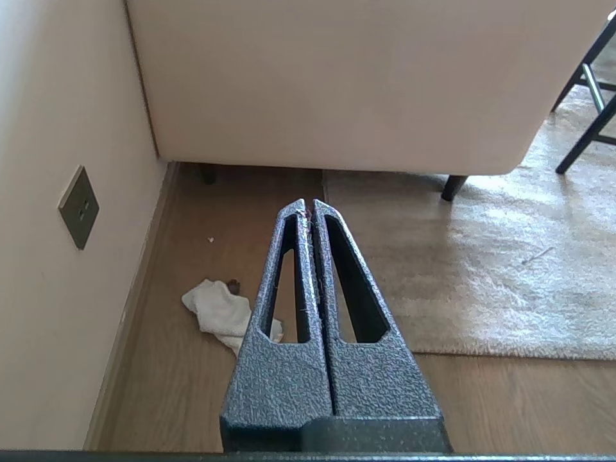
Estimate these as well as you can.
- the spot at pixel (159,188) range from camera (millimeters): 971
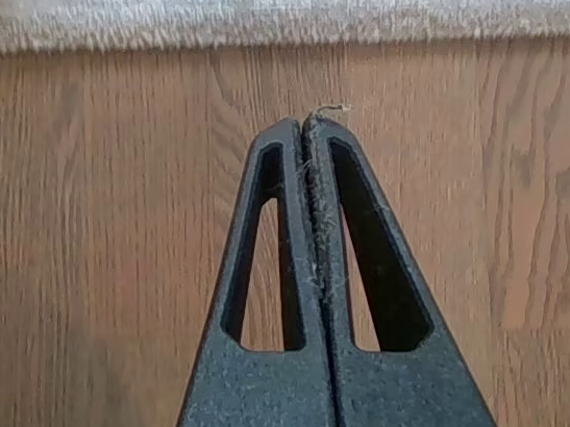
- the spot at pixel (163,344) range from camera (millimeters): 617
